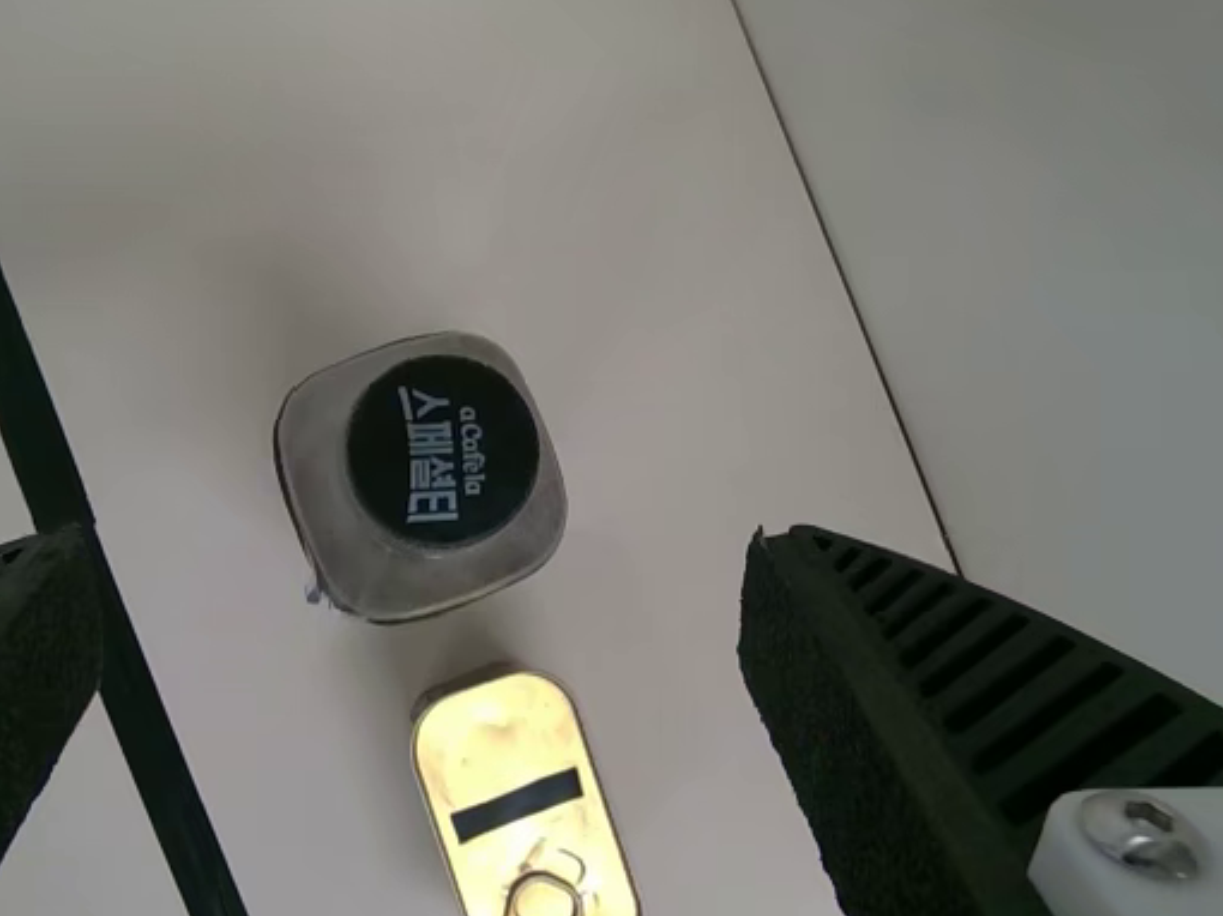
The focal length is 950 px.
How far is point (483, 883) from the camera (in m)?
0.30
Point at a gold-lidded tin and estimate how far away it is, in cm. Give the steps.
Pixel: (499, 749)
Edge pixels: (446, 858), (606, 805)
Span in the image = sqrt((606 - 446)**2 + (858 - 805)**2) = 169 px
Actual span ~ 5.4 cm
Distance from the camera = focal length * actual span / span in the image = 950 * 5.4 / 169 = 30.4 cm
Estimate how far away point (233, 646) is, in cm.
33.5
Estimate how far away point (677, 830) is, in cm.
35.3
